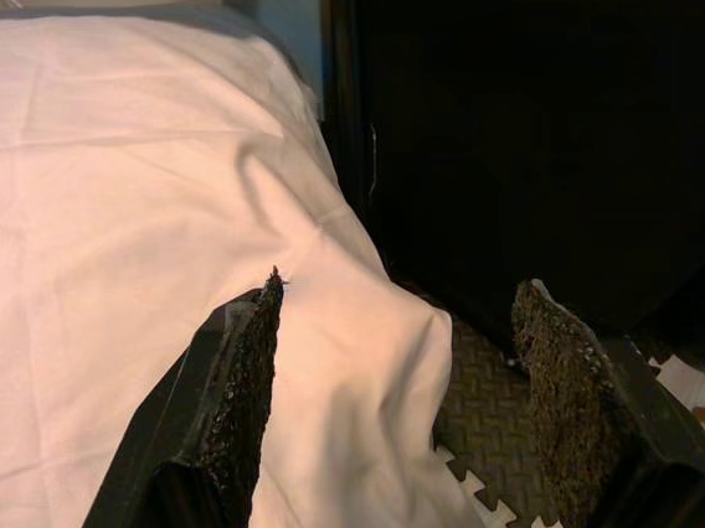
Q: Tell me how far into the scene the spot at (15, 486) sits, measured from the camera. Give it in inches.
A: roughly 7.2 in
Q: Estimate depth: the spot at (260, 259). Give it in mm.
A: roughly 243 mm
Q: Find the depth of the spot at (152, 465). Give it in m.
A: roughly 0.066 m
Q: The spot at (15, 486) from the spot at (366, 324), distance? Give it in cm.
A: roughly 14.9 cm
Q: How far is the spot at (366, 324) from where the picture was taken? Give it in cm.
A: roughly 23.8 cm
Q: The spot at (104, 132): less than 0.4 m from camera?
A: yes
